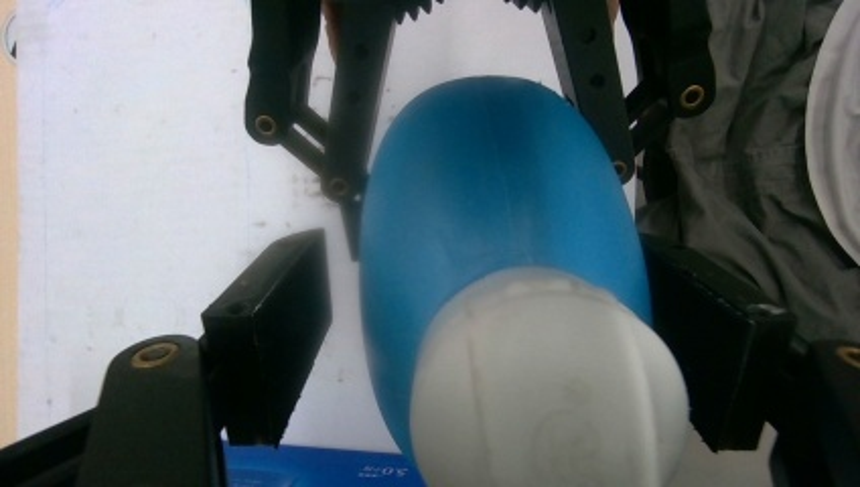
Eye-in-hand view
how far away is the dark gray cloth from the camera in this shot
42.5 centimeters
